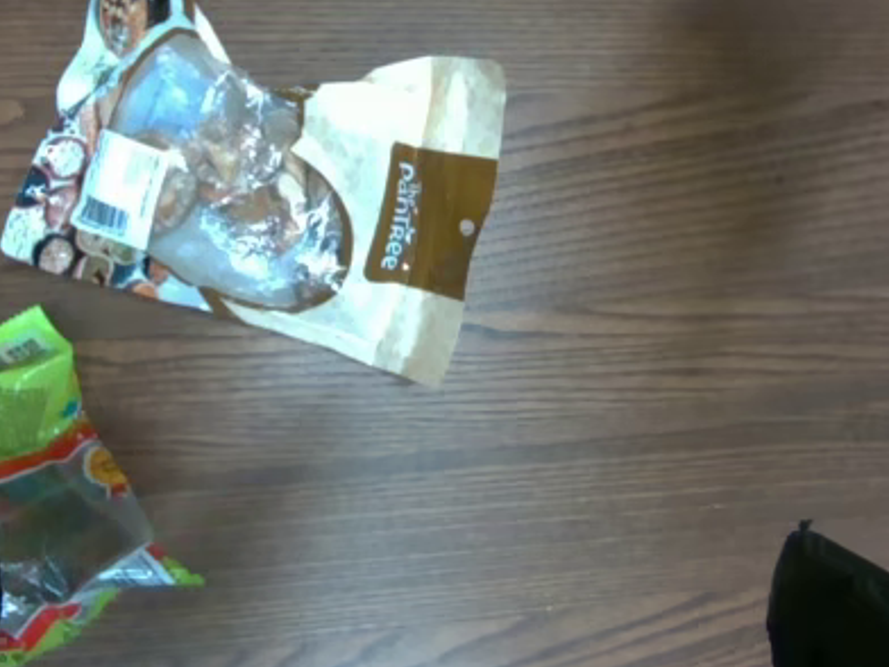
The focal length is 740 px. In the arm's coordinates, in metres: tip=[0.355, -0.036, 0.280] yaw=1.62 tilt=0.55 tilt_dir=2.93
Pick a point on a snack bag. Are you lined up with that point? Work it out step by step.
Snack bag: pixel (268, 207)
Where the gripper would land: (285, 417)
Error right in the image ≈ -0.011 m
Error up in the image ≈ 0.102 m
Image right, in the arm's axes = (cos(yaw), sin(yaw)) = (cos(1.62), sin(1.62)) = (-0.049, 0.999)
Image up, in the arm's axes = (-sin(yaw), cos(yaw)) = (-0.999, -0.049)
Move = error right · image right + error up · image up = -0.011 · (-0.049, 0.999) + 0.102 · (-0.999, -0.049) = (-0.101, -0.016) m
New position = tip + move = (0.355, -0.036) + (-0.101, -0.016) = (0.254, -0.052) m
Distance to move = √((-0.101)² + (-0.016)²) = 0.102 m
Lined up (within 0.02 m)? 0.102 ≥ 0.02, so no
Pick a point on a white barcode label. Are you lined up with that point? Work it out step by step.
White barcode label: pixel (112, 216)
Where the gripper would land: (285, 417)
Error right in the image ≈ -0.083 m
Error up in the image ≈ 0.095 m
Image right, in the arm's axes = (cos(yaw), sin(yaw)) = (cos(1.62), sin(1.62)) = (-0.049, 0.999)
Image up, in the arm's axes = (-sin(yaw), cos(yaw)) = (-0.999, -0.049)
Move = error right · image right + error up · image up = -0.083 · (-0.049, 0.999) + 0.095 · (-0.999, -0.049) = (-0.091, -0.088) m
New position = tip + move = (0.355, -0.036) + (-0.091, -0.088) = (0.264, -0.124) m
Distance to move = √((-0.091)² + (-0.088)²) = 0.127 m
Lined up (within 0.02 m)? 0.127 ≥ 0.02, so no
